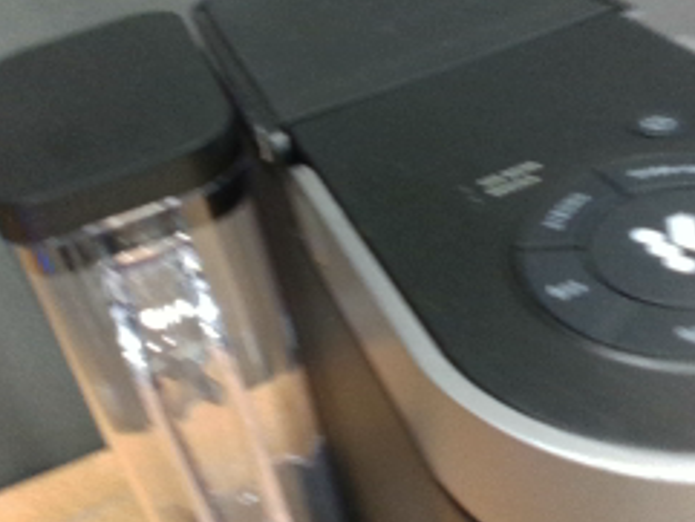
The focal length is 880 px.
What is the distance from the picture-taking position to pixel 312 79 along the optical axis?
0.271m

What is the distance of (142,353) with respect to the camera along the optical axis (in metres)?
0.245

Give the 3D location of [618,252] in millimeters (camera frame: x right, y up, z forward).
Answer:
(55, 2, 179)

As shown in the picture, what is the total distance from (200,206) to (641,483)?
16.3 cm

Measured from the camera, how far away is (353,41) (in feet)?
0.944

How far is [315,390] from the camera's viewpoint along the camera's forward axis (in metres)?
0.321

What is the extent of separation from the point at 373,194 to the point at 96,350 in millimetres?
113

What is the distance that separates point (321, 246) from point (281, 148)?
0.036 m

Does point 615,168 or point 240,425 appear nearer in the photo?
point 615,168

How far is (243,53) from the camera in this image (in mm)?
297

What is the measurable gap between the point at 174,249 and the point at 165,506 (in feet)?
0.377

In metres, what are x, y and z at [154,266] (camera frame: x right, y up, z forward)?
(-0.057, -0.002, 0.261)

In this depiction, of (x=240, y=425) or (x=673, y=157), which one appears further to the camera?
(x=240, y=425)

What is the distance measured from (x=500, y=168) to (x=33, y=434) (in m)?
0.450

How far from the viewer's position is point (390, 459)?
232 mm

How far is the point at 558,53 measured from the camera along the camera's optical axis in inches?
9.96

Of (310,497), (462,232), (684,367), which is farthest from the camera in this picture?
(310,497)

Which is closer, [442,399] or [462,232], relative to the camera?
[442,399]

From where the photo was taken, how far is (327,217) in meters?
0.213

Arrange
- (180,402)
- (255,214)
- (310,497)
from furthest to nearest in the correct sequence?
(310,497)
(255,214)
(180,402)

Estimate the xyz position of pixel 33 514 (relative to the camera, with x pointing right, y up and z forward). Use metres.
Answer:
(-0.192, -0.155, 0.550)

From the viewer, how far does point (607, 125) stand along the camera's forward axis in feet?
0.717

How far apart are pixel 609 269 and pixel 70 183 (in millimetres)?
152
